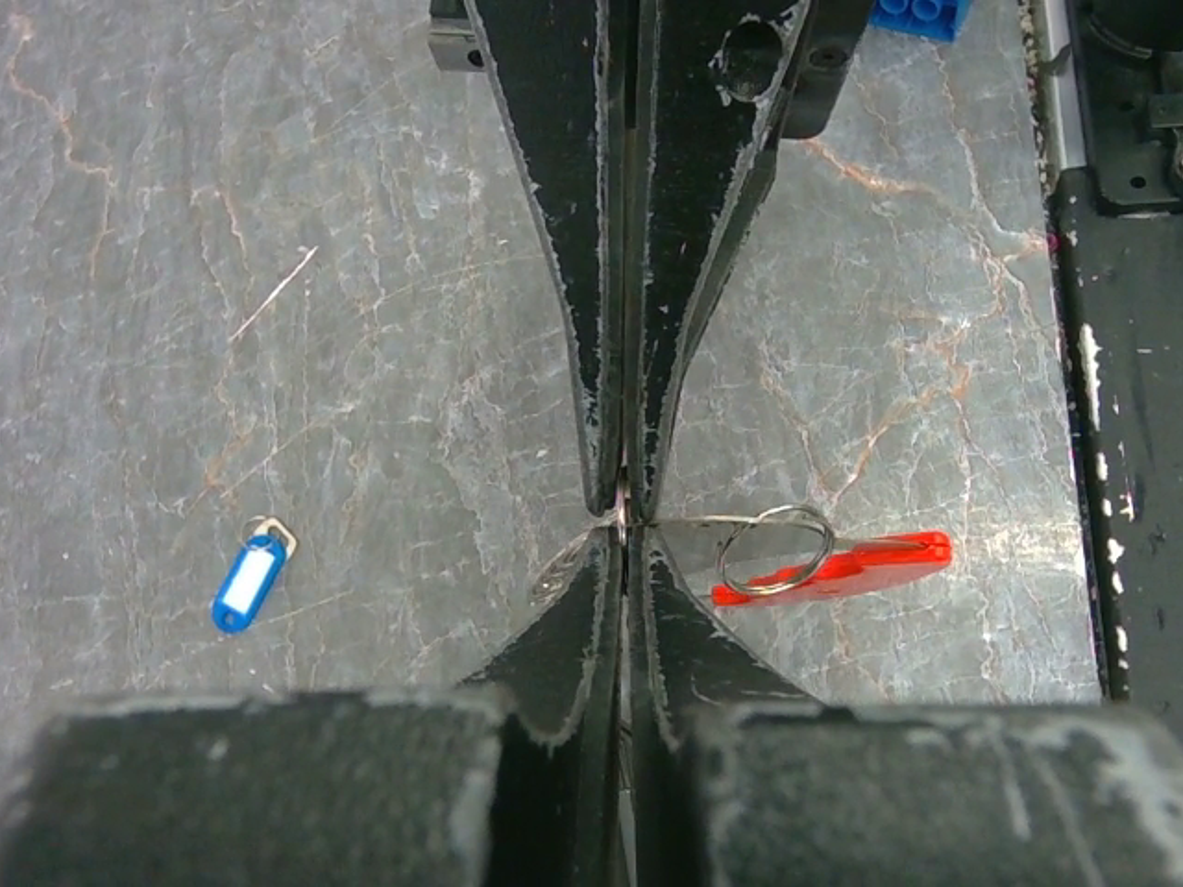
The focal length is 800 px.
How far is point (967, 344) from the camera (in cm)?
34.2
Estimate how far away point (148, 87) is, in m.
0.511
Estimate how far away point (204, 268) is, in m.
0.451
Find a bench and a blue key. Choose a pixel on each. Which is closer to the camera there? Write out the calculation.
Bench: pixel (119, 278), depth ≈ 46.4 cm
Blue key: pixel (248, 579), depth ≈ 37.7 cm
Depths: 37.7 < 46.4
Closer: blue key
